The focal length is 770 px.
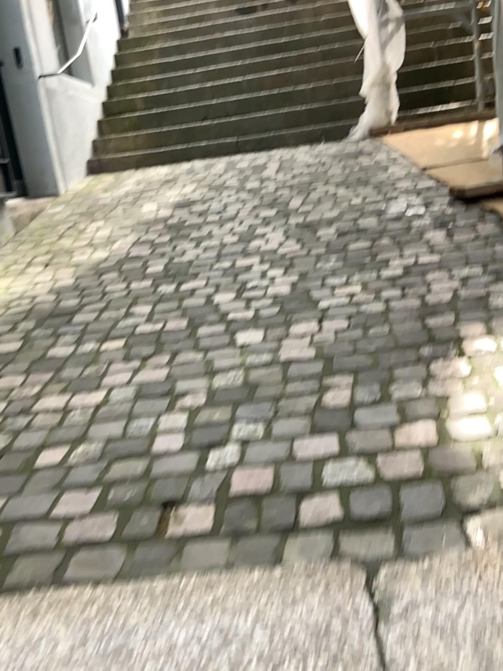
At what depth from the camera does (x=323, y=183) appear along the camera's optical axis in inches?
166

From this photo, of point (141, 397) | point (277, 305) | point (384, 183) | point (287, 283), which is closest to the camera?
point (141, 397)

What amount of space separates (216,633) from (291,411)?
71cm

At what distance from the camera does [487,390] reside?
5.86 feet

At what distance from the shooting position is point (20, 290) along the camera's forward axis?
3.31 meters

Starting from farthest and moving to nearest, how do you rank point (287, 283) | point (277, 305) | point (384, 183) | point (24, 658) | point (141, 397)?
1. point (384, 183)
2. point (287, 283)
3. point (277, 305)
4. point (141, 397)
5. point (24, 658)

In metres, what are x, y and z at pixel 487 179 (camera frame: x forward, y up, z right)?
(3.46, 0.71, 1.08)

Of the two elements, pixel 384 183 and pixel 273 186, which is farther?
pixel 273 186

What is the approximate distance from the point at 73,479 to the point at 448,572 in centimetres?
87

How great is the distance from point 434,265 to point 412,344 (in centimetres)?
66

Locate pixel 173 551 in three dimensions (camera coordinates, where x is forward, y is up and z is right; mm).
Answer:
(1377, -386, -139)

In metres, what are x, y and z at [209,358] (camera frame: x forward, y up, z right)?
(2.22, -0.07, -0.12)

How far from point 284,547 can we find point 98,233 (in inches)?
119

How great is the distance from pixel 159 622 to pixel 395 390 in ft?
2.81

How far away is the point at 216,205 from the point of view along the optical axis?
14.0 ft

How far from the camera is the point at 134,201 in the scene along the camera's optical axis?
15.6 feet

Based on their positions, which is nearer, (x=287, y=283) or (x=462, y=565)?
(x=462, y=565)

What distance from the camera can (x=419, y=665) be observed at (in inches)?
40.3

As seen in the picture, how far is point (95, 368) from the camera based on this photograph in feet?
7.55

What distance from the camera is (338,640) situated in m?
1.10

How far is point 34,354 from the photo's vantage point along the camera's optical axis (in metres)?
2.49

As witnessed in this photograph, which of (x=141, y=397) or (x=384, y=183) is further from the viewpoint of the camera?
(x=384, y=183)

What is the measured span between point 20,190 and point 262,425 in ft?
10.9
